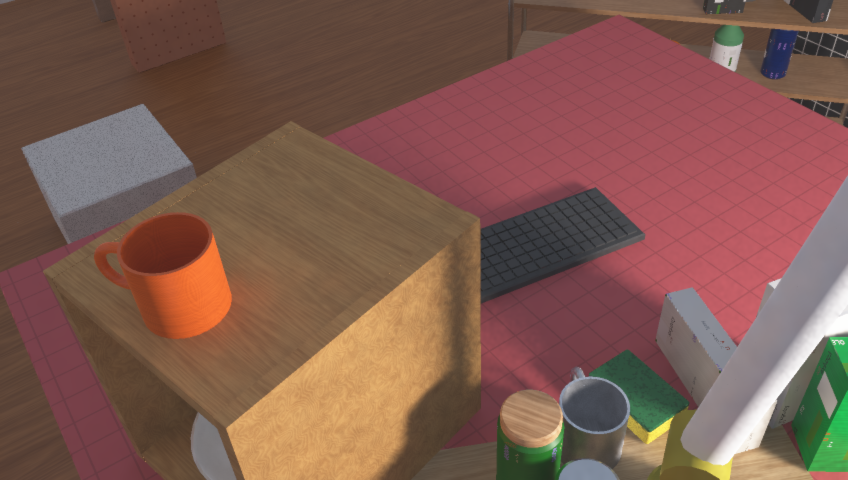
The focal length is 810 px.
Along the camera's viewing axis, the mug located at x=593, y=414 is 97.2 cm out.
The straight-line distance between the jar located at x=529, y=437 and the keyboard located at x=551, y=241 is 45.5 cm.
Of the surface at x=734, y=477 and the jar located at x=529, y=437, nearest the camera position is the jar located at x=529, y=437.
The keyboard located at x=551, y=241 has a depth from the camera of 120.1 cm.
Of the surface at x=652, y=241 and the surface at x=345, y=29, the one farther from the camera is the surface at x=345, y=29.
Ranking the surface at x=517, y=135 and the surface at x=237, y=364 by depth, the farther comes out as the surface at x=517, y=135.
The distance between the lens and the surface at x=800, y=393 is 93.0 cm.
